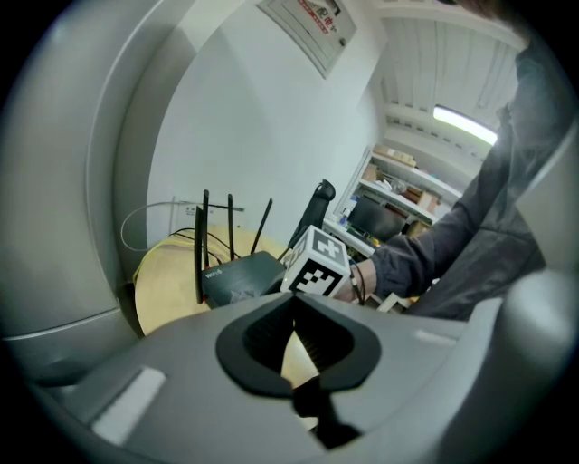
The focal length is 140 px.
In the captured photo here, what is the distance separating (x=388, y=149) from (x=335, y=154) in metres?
0.992

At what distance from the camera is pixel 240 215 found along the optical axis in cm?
60.7

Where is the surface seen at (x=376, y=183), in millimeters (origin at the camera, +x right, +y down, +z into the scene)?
(1098, -602, 1526)

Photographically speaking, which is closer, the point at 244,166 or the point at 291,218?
the point at 244,166

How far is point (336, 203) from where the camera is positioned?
5.693ft

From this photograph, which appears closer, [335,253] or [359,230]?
[335,253]

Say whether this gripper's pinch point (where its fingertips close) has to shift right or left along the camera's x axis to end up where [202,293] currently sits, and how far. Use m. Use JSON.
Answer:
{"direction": "left", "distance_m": 0.179}

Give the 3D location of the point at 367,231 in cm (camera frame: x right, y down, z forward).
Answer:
(89.8, 1.0, 147.1)

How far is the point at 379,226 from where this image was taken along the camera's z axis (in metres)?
1.408

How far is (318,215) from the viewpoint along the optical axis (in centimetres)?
127.6

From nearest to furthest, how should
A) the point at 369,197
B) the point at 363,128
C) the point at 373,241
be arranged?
the point at 363,128, the point at 373,241, the point at 369,197

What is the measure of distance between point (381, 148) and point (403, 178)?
0.606 meters

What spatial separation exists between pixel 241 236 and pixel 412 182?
7.360 ft

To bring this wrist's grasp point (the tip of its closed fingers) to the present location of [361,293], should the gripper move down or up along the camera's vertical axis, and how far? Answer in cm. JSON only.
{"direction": "down", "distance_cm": 4.1}

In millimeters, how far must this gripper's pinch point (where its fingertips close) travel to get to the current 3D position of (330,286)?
66

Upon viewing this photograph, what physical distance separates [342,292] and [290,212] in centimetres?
76.2

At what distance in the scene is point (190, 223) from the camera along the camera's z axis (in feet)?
1.557

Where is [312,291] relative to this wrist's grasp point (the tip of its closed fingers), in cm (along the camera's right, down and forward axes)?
(1.9, 2.3, 5.1)

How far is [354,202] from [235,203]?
1.418 m

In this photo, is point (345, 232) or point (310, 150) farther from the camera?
point (345, 232)

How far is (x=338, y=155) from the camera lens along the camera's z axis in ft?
3.326

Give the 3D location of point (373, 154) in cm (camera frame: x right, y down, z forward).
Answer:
(105.1, -97.2, 145.7)

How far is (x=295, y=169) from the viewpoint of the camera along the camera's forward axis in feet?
2.413

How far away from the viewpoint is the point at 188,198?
0.431 metres

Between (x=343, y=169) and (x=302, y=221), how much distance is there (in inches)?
27.21

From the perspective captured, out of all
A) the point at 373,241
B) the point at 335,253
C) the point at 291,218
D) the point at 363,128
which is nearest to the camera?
the point at 335,253

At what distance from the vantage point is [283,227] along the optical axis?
938 mm
